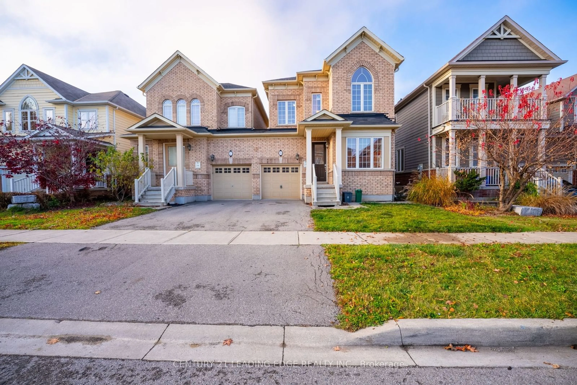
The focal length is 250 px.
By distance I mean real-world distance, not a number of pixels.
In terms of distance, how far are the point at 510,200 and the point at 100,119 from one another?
2458cm

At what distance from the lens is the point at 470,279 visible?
3.71 meters

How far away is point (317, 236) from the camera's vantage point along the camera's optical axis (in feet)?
21.0

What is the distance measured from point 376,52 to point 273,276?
14.5m

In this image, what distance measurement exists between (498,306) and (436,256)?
174 cm

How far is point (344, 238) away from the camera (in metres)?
6.24

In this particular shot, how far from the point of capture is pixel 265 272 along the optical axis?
424cm

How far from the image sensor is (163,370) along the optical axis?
7.66ft

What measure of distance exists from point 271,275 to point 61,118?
19.9 m

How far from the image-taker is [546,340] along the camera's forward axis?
265 centimetres

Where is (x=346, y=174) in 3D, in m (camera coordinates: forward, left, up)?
(13.47, -3.12, 0.95)

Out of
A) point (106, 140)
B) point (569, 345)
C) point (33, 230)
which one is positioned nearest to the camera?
point (569, 345)

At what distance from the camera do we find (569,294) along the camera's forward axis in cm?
324

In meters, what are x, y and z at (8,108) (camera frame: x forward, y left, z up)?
(18.77, 20.85, 6.28)

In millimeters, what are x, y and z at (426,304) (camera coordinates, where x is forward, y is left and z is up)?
(3084, -1695, -1372)

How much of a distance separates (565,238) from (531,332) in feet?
17.5

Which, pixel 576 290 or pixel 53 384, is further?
pixel 576 290

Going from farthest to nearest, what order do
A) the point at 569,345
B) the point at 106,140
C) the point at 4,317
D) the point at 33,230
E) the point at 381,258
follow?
the point at 106,140, the point at 33,230, the point at 381,258, the point at 4,317, the point at 569,345

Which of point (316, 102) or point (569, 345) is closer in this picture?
point (569, 345)

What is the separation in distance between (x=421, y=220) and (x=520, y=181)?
17.3ft

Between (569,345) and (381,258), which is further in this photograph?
(381,258)

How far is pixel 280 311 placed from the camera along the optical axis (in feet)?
10.4

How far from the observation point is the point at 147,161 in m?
13.9
